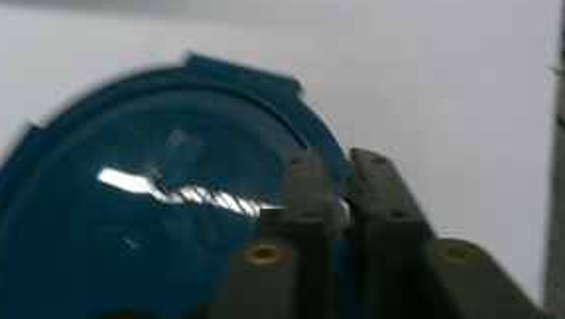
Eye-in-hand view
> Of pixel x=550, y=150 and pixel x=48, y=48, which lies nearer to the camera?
pixel x=550, y=150
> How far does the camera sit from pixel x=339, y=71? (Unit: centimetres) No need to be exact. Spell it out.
twenty-five centimetres
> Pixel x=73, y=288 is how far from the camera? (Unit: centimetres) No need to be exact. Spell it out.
fourteen centimetres
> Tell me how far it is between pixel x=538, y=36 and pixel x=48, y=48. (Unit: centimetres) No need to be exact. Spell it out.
thirty-two centimetres
